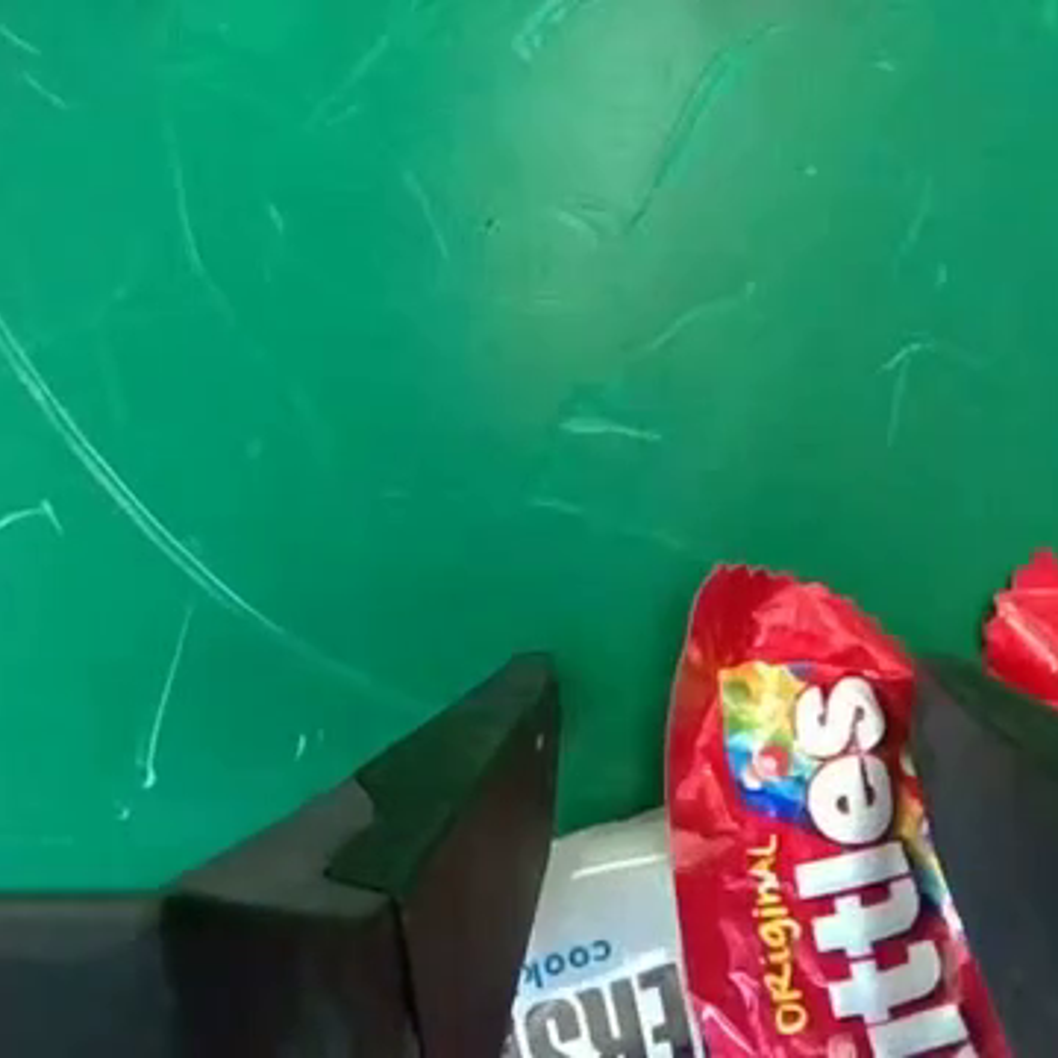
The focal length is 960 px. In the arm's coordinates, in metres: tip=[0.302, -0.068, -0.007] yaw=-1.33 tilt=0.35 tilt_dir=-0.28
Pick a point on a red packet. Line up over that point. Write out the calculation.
Red packet: pixel (833, 971)
Spot straight below the gripper: (746, 703)
Error right in the picture ≈ 0.007 m
Error up in the picture ≈ -0.027 m
Picture right, in the arm's axes = (cos(yaw), sin(yaw)) = (cos(-1.33), sin(-1.33)) = (0.238, -0.971)
Picture up, in the arm's axes = (-sin(yaw), cos(yaw)) = (0.971, 0.238)
Move = error right * picture right + error up * picture up = 0.007 * (0.238, -0.971) + (-0.027) * (0.971, 0.238) = (-0.025, -0.013) m
New position = tip + move = (0.302, -0.068) + (-0.025, -0.013) = (0.277, -0.081) m
Distance to move = sqrt((-0.025)^2 + (-0.013)^2) = 0.028 m
Lined up before moving (within 0.02 m)? 0.028 >= 0.02, so no
